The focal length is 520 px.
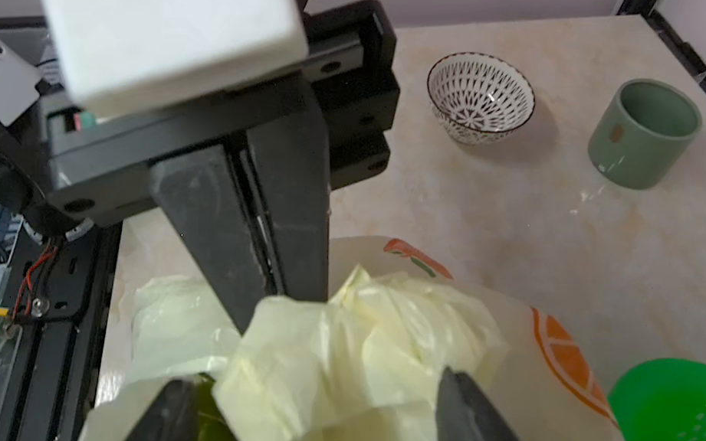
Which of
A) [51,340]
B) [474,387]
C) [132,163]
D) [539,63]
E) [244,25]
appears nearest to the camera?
[244,25]

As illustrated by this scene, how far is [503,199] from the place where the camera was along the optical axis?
557 mm

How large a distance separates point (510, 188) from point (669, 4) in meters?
0.433

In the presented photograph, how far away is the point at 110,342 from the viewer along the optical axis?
45.3 centimetres

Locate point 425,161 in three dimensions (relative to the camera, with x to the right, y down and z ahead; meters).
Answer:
(0.078, -0.066, 0.574)

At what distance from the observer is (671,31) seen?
732 millimetres

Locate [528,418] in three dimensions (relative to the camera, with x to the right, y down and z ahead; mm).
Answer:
(49, 50, 165)

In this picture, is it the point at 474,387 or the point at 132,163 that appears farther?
the point at 132,163

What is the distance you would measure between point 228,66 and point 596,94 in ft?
2.218

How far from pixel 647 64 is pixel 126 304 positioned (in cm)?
67.6

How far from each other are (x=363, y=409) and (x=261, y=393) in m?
0.022

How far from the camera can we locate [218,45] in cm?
5.8

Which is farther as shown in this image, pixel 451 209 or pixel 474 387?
pixel 451 209

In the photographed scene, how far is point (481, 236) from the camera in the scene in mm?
532

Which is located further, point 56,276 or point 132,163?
point 56,276

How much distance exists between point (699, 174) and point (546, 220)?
193 mm

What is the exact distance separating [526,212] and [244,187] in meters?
0.466

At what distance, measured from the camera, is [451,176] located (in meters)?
0.567

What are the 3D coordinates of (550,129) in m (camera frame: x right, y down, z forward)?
(0.228, -0.104, 0.611)

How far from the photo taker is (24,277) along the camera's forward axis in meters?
0.461

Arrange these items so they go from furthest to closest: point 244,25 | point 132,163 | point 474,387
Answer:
point 132,163 → point 474,387 → point 244,25

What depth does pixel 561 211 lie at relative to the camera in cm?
55.5

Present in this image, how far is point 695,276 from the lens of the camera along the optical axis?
1.739ft
